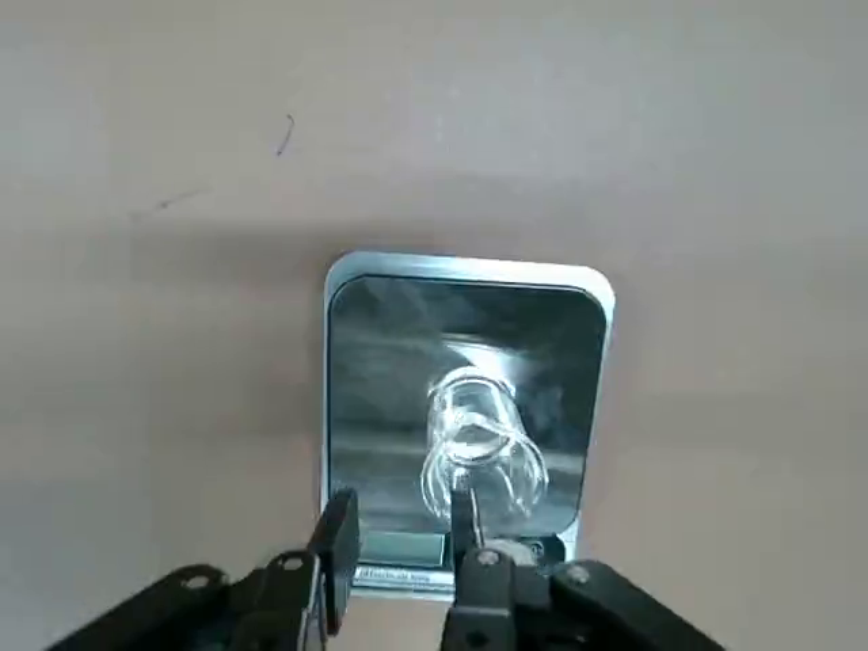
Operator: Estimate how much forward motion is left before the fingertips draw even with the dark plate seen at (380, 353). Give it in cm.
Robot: 11.5
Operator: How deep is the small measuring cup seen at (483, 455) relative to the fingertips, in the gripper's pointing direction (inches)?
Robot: 4.3
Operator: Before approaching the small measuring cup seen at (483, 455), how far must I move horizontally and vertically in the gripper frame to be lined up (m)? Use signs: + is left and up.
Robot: [-0.032, -0.023]
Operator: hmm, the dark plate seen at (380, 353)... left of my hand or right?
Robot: left
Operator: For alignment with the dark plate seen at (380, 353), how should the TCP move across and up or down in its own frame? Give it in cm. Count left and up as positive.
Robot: [2.0, 2.9]
